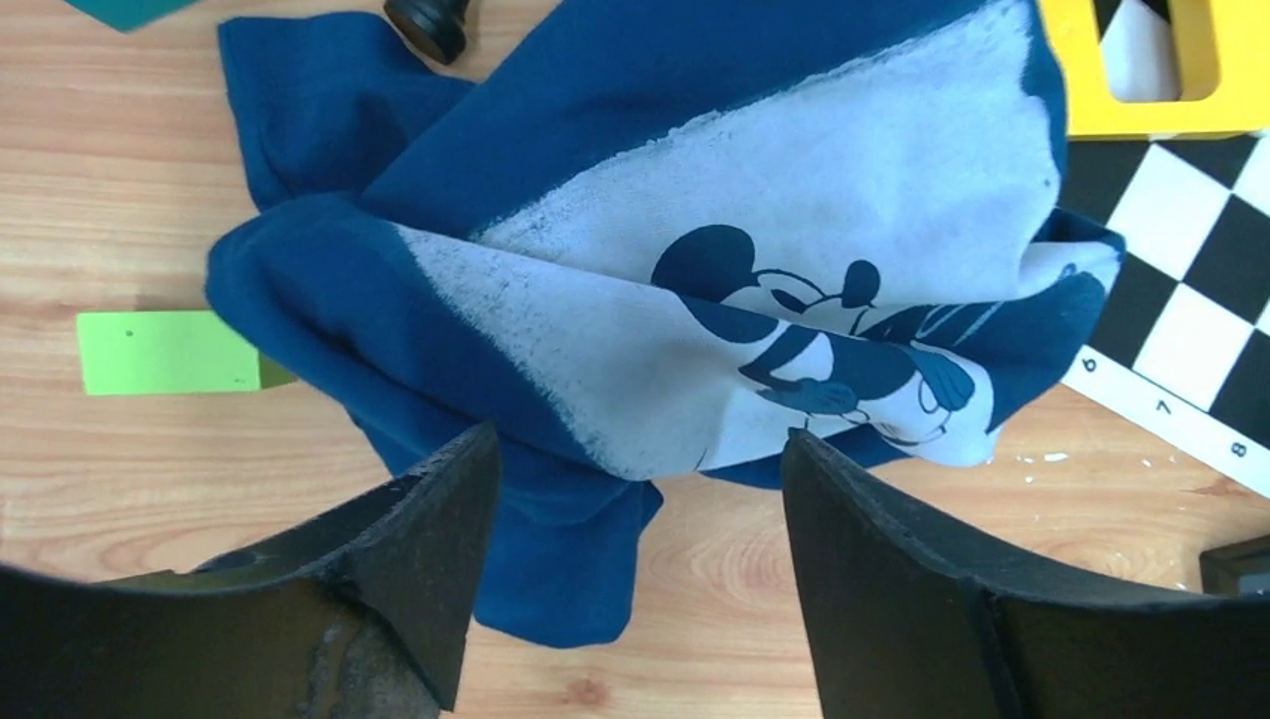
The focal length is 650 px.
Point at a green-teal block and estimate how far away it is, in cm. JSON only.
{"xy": [152, 352], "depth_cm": 18.7}
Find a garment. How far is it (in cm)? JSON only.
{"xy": [685, 243], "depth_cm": 15.6}
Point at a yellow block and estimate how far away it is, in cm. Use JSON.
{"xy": [1231, 101], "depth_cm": 20.3}
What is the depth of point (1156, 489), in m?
0.249
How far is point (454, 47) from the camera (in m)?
0.196
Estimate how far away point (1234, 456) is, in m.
0.248
